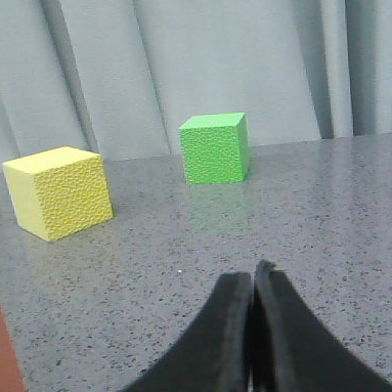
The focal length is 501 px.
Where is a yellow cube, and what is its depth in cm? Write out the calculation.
Pixel: (57, 192)
Edges: (12, 206), (106, 180)
Apparent span = √((106 − 12)² + (206 − 180)²) = 98 px
Actual span ≈ 8.6 cm
Depth = focal length × actual span / apparent span = 501 × 8.6 / 98 = 44.0 cm
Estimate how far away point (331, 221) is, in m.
0.401
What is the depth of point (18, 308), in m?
0.321
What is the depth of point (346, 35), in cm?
61.4
